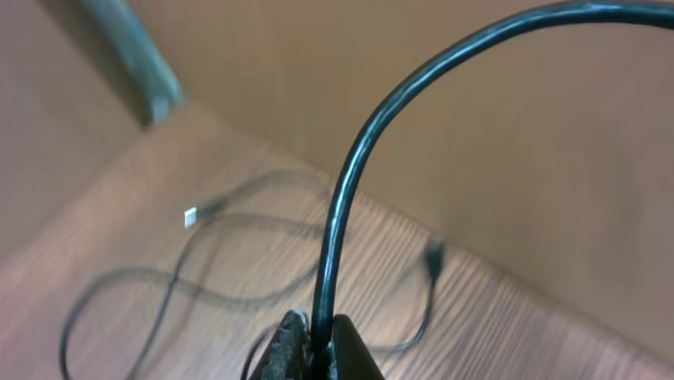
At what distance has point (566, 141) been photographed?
0.663 feet

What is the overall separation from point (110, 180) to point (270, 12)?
33.8 cm

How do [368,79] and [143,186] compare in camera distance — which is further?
[143,186]

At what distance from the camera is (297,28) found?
263 mm

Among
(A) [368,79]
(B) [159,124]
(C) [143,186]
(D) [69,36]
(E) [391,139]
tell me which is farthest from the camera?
(B) [159,124]

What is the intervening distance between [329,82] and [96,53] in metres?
0.293

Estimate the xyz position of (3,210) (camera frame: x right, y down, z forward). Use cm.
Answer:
(-35.7, 2.2, 41.2)

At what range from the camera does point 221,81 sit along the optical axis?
0.421 m

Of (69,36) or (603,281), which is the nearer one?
(603,281)

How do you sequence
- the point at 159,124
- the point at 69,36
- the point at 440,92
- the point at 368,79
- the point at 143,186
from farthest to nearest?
the point at 159,124 → the point at 143,186 → the point at 69,36 → the point at 368,79 → the point at 440,92

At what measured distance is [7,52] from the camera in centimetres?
35.4

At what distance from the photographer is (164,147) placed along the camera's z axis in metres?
0.502

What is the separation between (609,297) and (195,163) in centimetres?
43.2

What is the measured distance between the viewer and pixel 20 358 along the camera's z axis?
0.385 metres

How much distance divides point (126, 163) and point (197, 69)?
0.163 metres

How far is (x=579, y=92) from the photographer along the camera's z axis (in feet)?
0.574

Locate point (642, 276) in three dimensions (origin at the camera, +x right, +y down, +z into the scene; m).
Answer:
(0.190, 0.054, 0.249)

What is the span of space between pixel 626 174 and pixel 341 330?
0.605 feet

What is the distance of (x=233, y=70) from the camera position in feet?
1.250

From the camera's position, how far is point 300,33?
0.265m

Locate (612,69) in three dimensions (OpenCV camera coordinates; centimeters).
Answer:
(10.8, -4.8, 15.8)

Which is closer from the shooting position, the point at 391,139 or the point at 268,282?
the point at 391,139

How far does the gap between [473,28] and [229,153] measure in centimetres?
35.9
